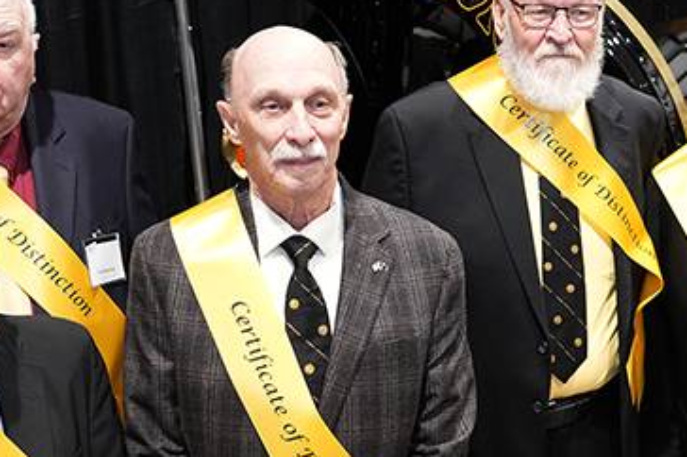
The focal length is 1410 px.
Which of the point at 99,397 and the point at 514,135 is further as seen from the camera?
the point at 514,135

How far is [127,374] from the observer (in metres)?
1.89

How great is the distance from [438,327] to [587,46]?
20.4 inches

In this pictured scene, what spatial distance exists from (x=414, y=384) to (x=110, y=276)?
0.66m

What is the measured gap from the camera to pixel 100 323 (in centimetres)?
233

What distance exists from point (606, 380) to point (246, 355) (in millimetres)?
655

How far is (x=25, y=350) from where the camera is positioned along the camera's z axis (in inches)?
69.6

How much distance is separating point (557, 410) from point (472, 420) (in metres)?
0.28

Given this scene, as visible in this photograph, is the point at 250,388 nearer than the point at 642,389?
Yes

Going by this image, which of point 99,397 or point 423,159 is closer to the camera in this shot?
point 99,397

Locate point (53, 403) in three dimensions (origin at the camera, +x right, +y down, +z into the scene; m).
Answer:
(-0.35, 0.21, 1.76)

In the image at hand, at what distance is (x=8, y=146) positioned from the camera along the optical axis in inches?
89.5

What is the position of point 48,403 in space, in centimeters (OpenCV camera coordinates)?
(-36, 21, 175)

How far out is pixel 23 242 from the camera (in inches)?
87.3

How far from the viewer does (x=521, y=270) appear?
2119mm

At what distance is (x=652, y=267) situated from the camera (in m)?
2.16

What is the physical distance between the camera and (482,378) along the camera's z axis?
84.6 inches

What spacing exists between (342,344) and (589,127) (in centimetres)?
62

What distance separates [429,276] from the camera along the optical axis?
6.24 feet

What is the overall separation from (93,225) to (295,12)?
6.58 ft

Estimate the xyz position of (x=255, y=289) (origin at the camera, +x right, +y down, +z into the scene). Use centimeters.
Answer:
(-11, 8, 185)
